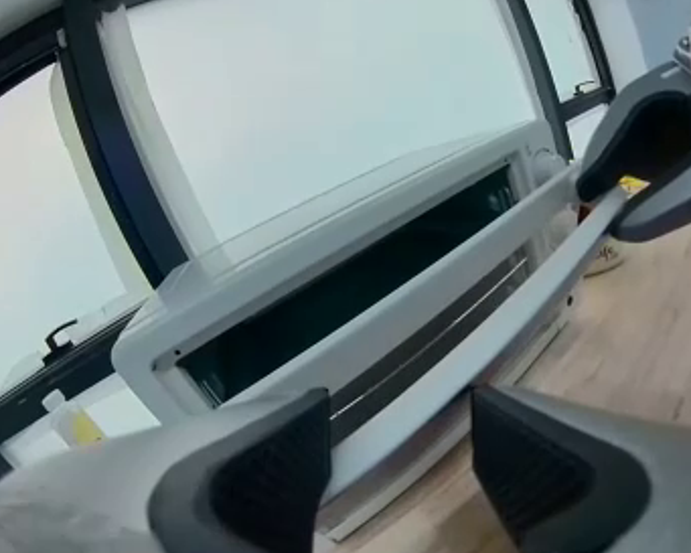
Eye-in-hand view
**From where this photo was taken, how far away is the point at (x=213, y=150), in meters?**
0.810

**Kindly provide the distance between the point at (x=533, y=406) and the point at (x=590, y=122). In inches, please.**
83.2

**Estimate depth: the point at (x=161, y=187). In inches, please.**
30.8

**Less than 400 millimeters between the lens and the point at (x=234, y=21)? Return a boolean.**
False

